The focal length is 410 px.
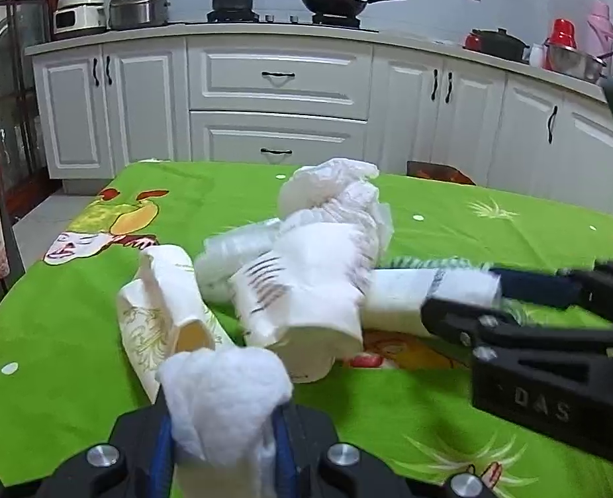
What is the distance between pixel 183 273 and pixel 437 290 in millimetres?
128

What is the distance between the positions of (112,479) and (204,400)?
30 millimetres

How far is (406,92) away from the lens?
1.543m

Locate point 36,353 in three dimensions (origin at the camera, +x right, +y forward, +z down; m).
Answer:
(-0.146, 0.183, 0.057)

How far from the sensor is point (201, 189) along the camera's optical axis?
1.269 feet

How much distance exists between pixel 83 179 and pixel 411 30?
182.7 centimetres

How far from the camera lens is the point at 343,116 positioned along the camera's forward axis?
1.600m

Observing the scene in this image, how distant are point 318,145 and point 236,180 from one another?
1303mm

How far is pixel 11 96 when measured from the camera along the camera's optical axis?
1.556 m

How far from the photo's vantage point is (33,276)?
24.1 cm

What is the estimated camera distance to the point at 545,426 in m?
0.101

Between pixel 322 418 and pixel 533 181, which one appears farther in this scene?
pixel 533 181

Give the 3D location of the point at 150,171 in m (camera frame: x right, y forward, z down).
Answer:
(-0.169, 0.423, -0.088)

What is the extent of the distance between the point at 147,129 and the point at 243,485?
1.762 m

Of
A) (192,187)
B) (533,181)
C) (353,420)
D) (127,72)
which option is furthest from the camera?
(127,72)

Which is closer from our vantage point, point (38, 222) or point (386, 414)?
point (386, 414)

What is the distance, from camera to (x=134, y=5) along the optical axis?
1523 millimetres

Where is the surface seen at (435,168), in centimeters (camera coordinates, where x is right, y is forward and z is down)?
(55.4, 164.7, -33.8)

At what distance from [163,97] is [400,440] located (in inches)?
66.10

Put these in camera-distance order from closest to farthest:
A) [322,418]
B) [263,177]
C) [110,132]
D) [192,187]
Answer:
[322,418]
[192,187]
[263,177]
[110,132]

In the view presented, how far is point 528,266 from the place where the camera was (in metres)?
0.320

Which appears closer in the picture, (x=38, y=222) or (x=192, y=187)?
(x=192, y=187)

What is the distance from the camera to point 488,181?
1.692m
